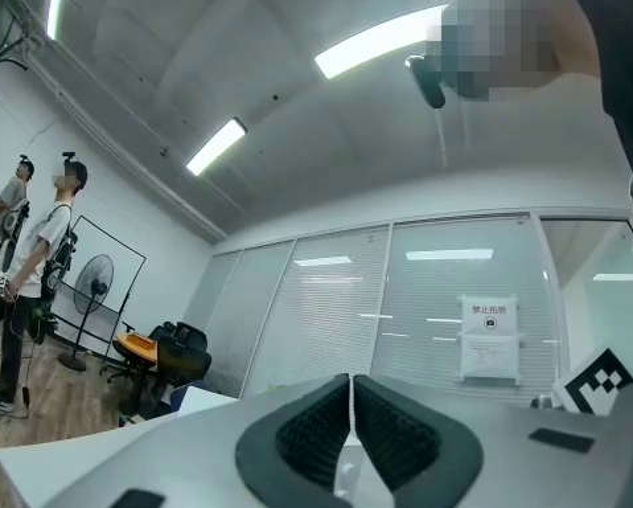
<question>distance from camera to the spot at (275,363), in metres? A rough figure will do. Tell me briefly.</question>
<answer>In camera coordinates, the spot at (275,363) has a depth of 1.71 m.</answer>
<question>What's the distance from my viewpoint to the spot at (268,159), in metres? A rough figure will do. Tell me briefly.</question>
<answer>In this image, the depth of the spot at (268,159) is roughly 3.31 m.</answer>
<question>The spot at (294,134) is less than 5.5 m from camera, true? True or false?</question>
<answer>True</answer>
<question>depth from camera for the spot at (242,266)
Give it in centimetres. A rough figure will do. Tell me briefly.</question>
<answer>From where the picture was taken, the spot at (242,266) is about 303 cm away.</answer>
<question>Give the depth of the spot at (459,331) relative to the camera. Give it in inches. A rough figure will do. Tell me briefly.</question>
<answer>The range from the camera to the spot at (459,331) is 38 in.</answer>
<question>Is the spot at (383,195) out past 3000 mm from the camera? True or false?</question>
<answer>False</answer>
